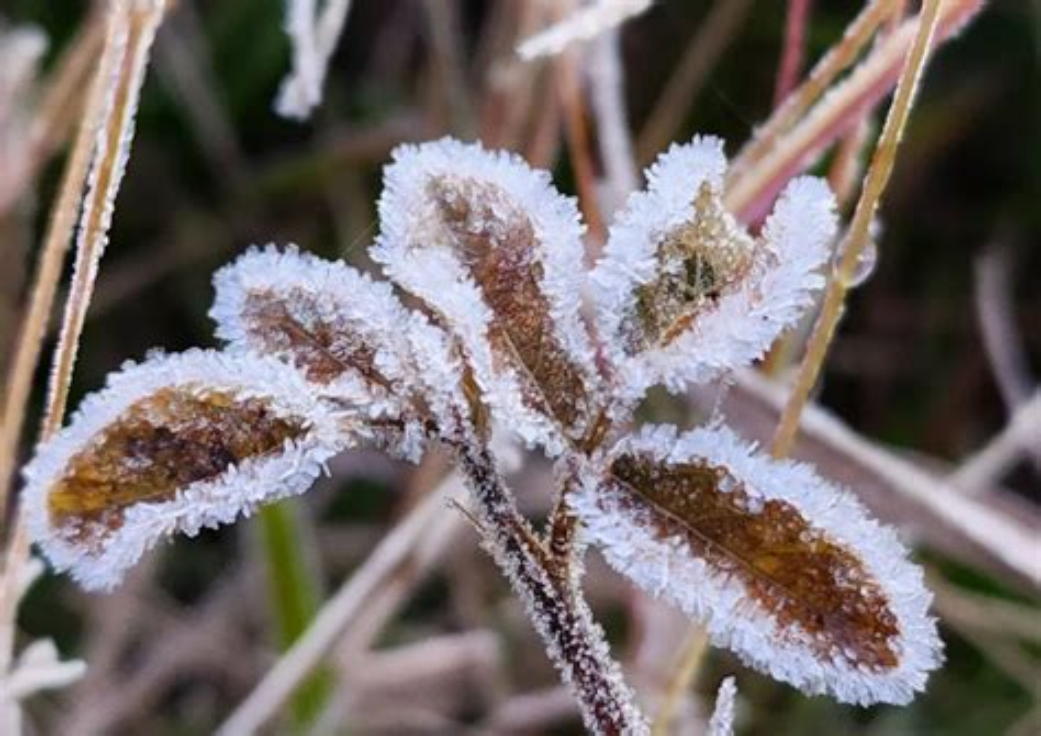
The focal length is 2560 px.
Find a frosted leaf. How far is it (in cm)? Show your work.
Position in the image: (765, 563)
Opposite edges: (607, 462), (936, 664)
Span in the image = √((936 − 607)² + (664 − 462)²) = 386 px
Actual span ≈ 1.5 cm
Distance = focal length × actual span ÷ span in the image = 2560 × 1.5 ÷ 386 = 9.9 cm
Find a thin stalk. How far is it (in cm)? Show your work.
Position in the image: (293, 598)
Opposite edges: (277, 504), (312, 721)
Span in the image = √((312 − 277)² + (721 − 504)²) = 220 px
Actual span ≈ 1.6 cm
Distance = focal length × actual span ÷ span in the image = 2560 × 1.6 ÷ 220 = 18.6 cm
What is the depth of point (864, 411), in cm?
23.2
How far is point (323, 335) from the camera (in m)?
0.105
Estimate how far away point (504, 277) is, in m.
0.105
